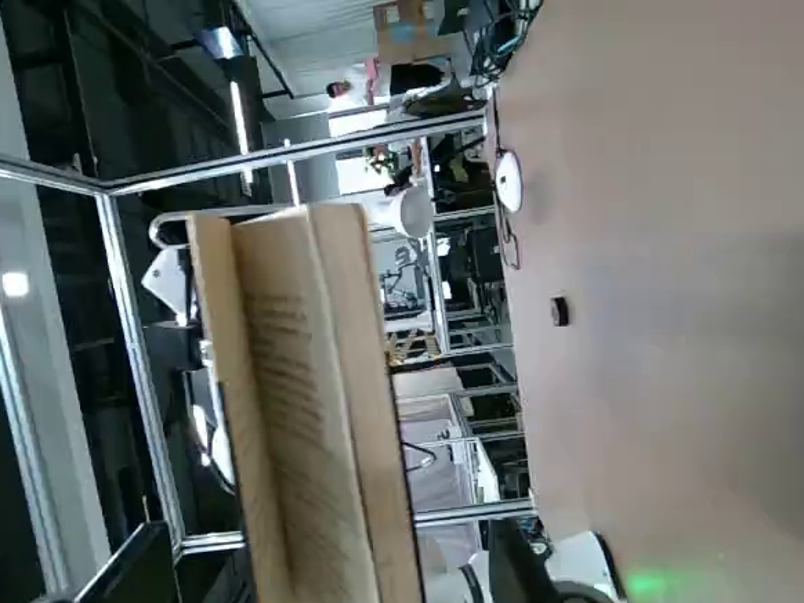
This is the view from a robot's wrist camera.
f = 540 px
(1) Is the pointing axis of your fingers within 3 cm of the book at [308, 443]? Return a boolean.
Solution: true
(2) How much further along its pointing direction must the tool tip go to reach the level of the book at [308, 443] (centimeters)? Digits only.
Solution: 3
